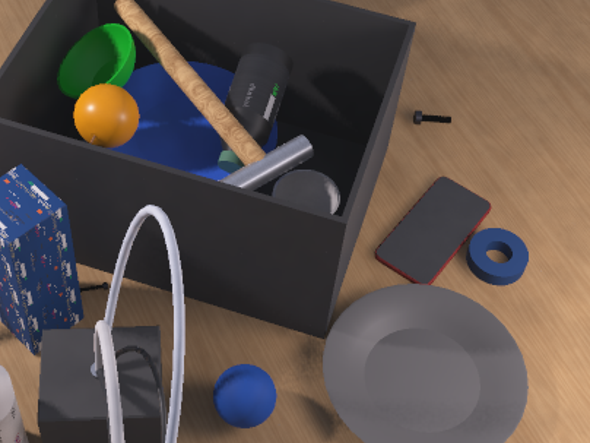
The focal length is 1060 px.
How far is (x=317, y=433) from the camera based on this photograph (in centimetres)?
112.8

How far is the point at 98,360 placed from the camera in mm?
1019

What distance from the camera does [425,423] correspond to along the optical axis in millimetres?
1141

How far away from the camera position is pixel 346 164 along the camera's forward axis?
4.425 feet

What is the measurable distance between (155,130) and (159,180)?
0.179 meters

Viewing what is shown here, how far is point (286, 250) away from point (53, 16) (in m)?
0.388

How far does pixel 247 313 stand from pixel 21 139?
32.2 centimetres

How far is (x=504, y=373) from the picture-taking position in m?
1.174

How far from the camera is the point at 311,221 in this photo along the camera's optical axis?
1.034 meters

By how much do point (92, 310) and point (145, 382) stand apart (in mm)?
178

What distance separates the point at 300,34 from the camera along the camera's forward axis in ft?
4.113

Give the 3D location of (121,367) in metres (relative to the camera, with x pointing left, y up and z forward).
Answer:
(0.173, -0.146, 1.054)

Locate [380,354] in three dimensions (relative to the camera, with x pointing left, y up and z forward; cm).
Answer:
(-9.5, -14.9, 118.7)

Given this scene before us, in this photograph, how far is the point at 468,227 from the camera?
1.298m
